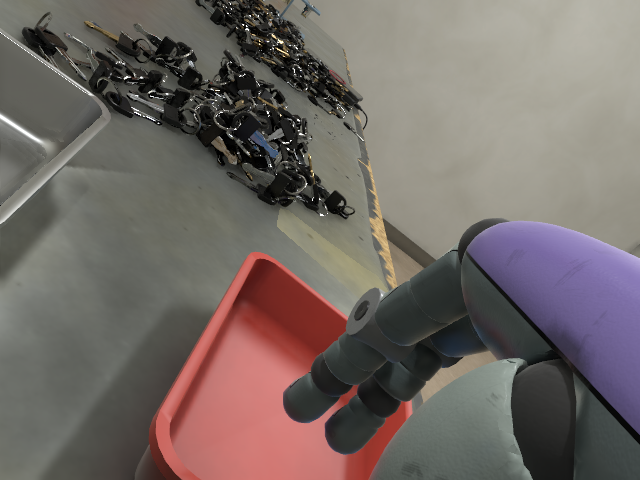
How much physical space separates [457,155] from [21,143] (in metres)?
3.261

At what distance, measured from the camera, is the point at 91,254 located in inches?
10.89

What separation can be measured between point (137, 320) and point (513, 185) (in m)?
3.448

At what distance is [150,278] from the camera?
294mm

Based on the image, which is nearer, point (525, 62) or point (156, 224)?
point (156, 224)

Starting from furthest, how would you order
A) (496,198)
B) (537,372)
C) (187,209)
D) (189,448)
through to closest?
(496,198), (187,209), (189,448), (537,372)

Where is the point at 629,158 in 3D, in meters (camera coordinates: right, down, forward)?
(1.814, -0.478, 3.380)

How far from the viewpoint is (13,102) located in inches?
11.90

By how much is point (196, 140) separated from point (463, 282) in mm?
392

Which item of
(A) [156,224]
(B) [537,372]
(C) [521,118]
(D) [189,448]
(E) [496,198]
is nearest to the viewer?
(B) [537,372]

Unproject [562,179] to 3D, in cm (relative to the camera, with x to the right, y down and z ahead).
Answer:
(144.7, -36.1, 344.0)

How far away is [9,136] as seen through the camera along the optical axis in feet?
0.968

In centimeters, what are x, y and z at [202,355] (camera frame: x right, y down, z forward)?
(-4.5, 4.4, 21.9)

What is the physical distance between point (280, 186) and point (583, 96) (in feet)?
10.580

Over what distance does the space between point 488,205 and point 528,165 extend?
0.326 metres

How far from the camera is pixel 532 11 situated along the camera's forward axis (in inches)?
119.68

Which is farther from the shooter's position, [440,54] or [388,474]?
[440,54]

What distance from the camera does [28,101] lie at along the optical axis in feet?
0.994

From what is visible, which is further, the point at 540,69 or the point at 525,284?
the point at 540,69

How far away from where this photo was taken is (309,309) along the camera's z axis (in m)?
0.327

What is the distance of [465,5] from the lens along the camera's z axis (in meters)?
3.030

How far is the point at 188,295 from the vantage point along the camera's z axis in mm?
306

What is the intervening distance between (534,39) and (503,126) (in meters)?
0.485
